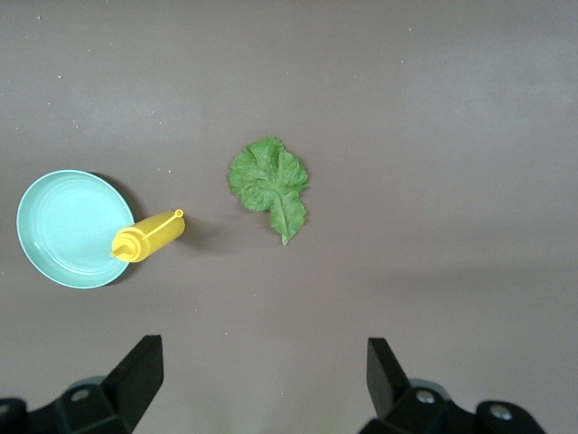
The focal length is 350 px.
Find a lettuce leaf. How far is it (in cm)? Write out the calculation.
Pixel: (267, 176)
Opposite edges: (241, 151), (304, 215)
Span in the image = √((304 − 241)² + (215 − 151)²) = 90 px
Real span ≈ 14.3 cm
Distance = focal length × real span ÷ span in the image = 350 × 14.3 ÷ 90 = 55.6 cm
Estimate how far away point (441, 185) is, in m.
0.55
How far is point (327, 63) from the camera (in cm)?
52.7
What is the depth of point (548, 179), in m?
0.54
